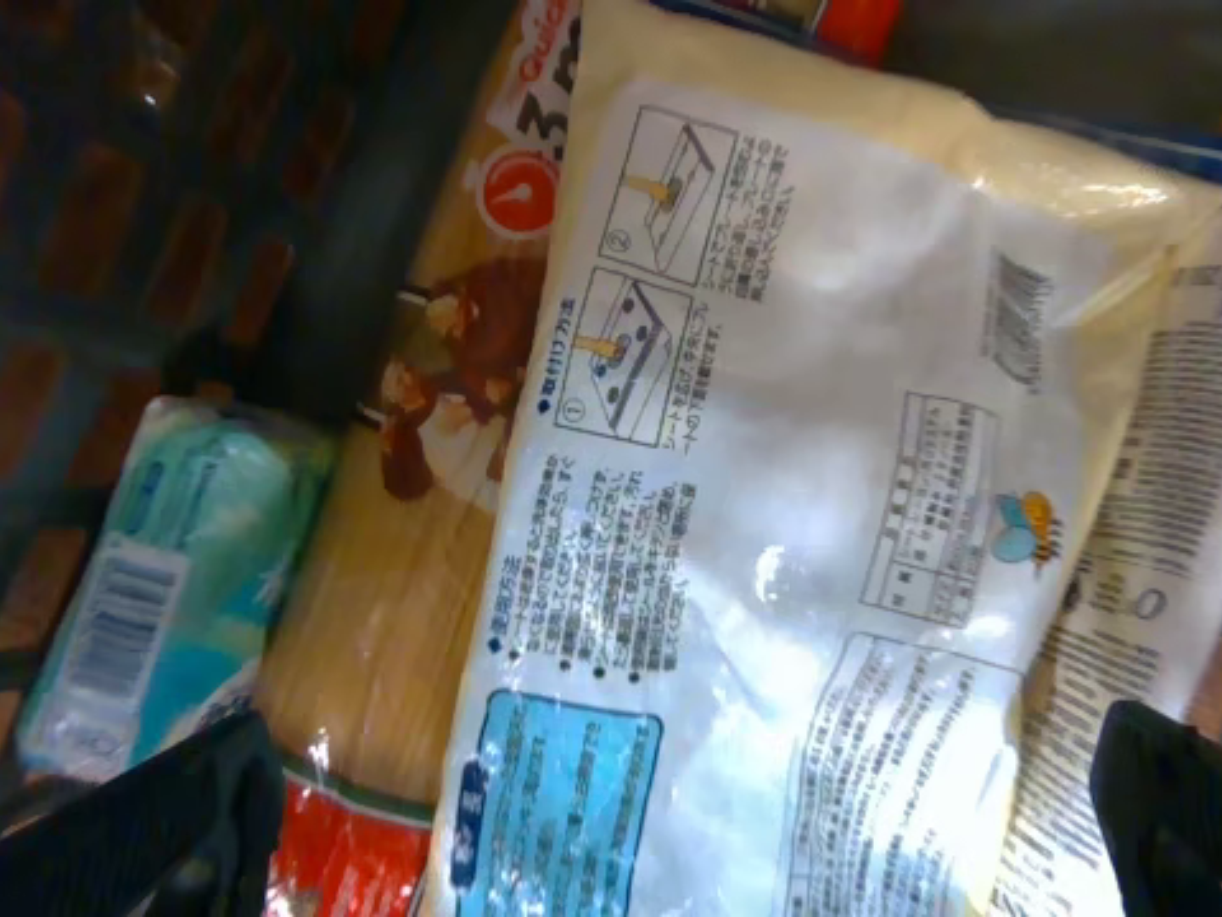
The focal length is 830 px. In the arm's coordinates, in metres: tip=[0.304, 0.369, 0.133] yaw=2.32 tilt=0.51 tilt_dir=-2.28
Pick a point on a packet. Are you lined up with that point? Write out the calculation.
Packet: at (856, 263)
Spot straight below the gripper: (705, 659)
Offset right in the image ≈ 0.027 m
Offset up in the image ≈ 0.073 m
Image right, in the arm's axes = (cos(yaw), sin(yaw)) = (cos(2.32), sin(2.32)) = (-0.681, 0.732)
Image up, in the arm's axes = (-sin(yaw), cos(yaw)) = (-0.732, -0.681)
Move = offset right × image right + offset up × image up = 0.027 × (-0.681, 0.732) + 0.073 × (-0.732, -0.681) = (-0.072, -0.030) m
New position = tip + move = (0.304, 0.369) + (-0.072, -0.030) = (0.232, 0.339) m
Length of the move = √((-0.072)² + (-0.030)²) = 0.078 m
Lined up (within 0.02 m)? 0.078 ≥ 0.02, so no
